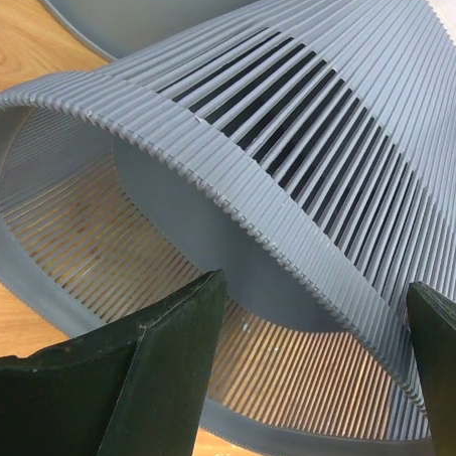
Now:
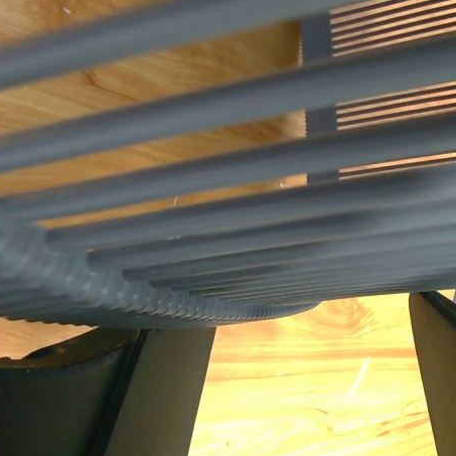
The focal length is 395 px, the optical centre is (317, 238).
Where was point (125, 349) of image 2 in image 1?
on the gripper
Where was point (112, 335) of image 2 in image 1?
on the gripper
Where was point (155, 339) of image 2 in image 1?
on the gripper
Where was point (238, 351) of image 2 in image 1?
hidden
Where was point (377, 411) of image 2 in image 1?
out of view
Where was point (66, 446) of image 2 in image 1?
on the gripper
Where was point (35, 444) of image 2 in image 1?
on the gripper
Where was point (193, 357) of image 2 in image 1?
on the gripper
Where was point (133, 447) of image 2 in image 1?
on the gripper
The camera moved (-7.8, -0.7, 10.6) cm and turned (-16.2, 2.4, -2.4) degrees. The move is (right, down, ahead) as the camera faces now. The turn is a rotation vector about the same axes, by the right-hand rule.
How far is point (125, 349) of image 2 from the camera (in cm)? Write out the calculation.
Match in image 1: it moves with the camera, so can't triangulate
Depth by eye ≈ 7.8 cm
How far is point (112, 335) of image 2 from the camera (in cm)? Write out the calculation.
Match in image 1: it moves with the camera, so can't triangulate
Depth by eye ≈ 8.6 cm
